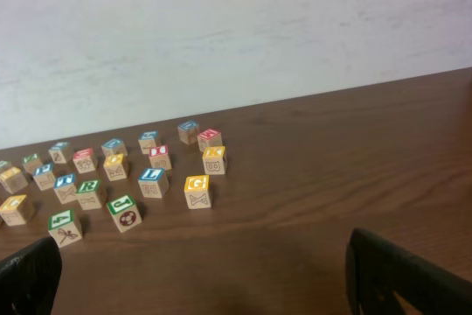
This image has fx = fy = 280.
the cube at (123, 209) how wide
Measure in centimetres. Answer in JSON. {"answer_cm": 3.0}
